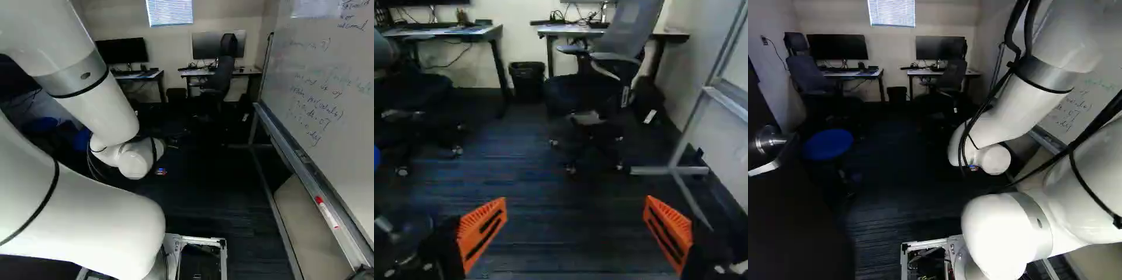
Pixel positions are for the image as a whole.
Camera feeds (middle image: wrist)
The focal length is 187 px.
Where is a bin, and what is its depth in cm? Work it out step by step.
Position in the image: (526, 81)
Edge pixels: (526, 61), (526, 102)
Apparent size = 102 - 61 = 41 px
Physical size ≈ 43.8 cm
Depth = focal length * physical size / apparent size = 187 * 43.8 / 41 = 199.8 cm
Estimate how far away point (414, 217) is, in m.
0.99
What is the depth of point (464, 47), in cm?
201.3
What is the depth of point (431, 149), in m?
1.53
